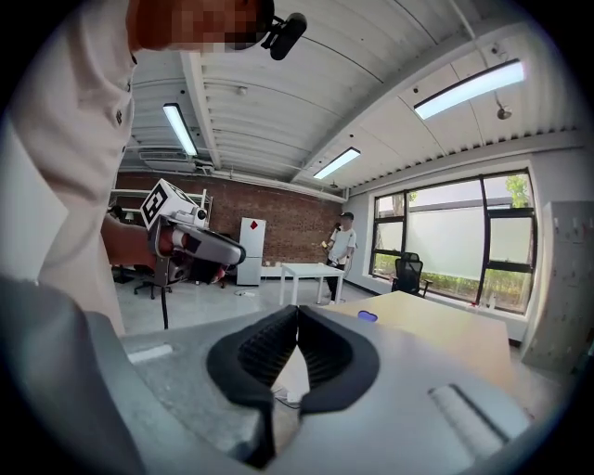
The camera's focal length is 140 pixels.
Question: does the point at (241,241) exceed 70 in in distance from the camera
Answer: yes

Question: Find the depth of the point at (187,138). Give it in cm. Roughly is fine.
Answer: 158 cm

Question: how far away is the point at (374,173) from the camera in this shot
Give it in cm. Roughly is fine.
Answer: 307 cm

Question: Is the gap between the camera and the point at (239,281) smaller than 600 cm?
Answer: yes

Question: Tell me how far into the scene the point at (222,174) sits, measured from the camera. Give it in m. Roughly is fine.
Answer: 3.05 m

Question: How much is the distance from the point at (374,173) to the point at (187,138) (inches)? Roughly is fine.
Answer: 155 in

